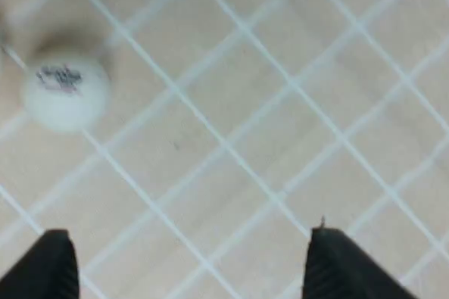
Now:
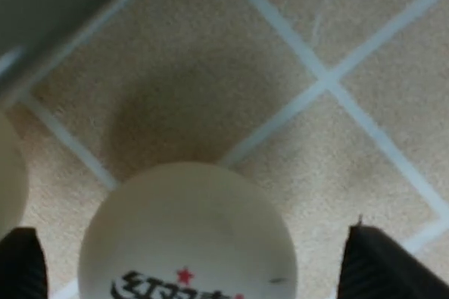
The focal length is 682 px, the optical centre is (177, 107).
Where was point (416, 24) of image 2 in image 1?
[152, 6]
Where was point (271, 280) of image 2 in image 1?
[96, 73]
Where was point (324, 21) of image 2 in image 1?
[117, 4]
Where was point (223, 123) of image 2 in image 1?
[79, 46]
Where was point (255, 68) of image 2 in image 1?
[91, 23]
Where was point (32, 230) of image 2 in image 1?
on the gripper
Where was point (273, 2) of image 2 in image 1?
out of view
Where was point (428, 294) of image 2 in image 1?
on the gripper
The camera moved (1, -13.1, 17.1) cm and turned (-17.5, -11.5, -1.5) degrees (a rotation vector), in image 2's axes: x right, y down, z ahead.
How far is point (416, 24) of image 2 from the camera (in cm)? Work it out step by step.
Match in image 1: (152, 6)
Lens distortion: small
With the camera's turn undone = (152, 6) rotated by (17.5, 11.5, 1.5) degrees = (301, -227)
Disparity in y = -227 - 24 = -251 px
Pixels from centre = -227 - 107 = -334 px
Depth = (focal length · move down - pixels from centre · move ahead) / disparity = (682 · (-13.1) - (-334) · 17.1) / (-251) = (-8934.2 - (-5711.4)) / (-251) = -3222.8 / (-251) = 12.8 cm
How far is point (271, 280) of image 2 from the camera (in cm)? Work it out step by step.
Match in image 1: (96, 73)
Lens distortion: small
With the camera's turn undone = (96, 73) rotated by (17.5, 11.5, 1.5) degrees = (238, -147)
Disparity in y = -147 - 280 = -427 px
Pixels from centre = -147 - 107 = -254 px
Depth = (focal length · move down - pixels from centre · move ahead) / disparity = (682 · (-13.1) - (-254) · 17.1) / (-427) = (-8934.2 - (-4343.4)) / (-427) = -4590.8 / (-427) = 10.8 cm
